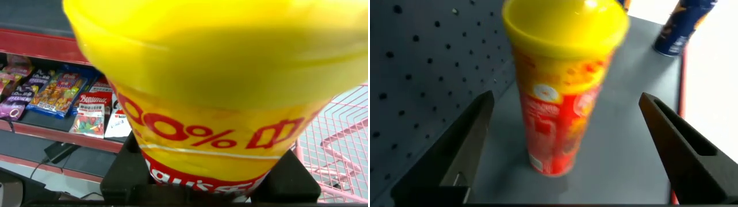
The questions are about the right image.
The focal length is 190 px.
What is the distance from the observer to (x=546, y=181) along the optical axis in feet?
0.842

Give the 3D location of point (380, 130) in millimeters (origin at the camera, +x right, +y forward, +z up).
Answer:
(-163, 177, -22)

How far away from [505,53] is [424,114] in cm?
15.6

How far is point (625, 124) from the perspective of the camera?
31.3cm

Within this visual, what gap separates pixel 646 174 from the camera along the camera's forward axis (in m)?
0.264

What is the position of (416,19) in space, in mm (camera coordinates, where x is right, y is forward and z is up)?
(-126, 171, 80)

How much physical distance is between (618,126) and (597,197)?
0.118 meters

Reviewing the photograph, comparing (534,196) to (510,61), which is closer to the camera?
(534,196)

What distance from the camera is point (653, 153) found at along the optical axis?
11.11 inches

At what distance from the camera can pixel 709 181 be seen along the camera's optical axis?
0.231 feet

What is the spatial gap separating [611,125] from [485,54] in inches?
8.87

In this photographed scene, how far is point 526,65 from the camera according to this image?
0.113m

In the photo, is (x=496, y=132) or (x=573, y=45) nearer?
(x=573, y=45)

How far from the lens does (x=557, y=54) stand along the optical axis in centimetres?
9.6

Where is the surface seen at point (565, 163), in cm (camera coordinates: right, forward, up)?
(1.4, 22.8, -6.8)

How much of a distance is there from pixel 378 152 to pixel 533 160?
0.509ft

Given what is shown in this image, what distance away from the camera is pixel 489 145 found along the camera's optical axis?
0.286m

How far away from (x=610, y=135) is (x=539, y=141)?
15.7 centimetres

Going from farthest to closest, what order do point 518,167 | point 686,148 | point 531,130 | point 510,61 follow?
point 510,61 > point 518,167 > point 531,130 > point 686,148

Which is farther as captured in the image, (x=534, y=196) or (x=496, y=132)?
(x=496, y=132)

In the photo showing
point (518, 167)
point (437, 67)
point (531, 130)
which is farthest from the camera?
point (518, 167)

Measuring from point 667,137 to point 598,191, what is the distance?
18.1cm

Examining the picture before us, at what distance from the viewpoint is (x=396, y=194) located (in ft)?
0.203
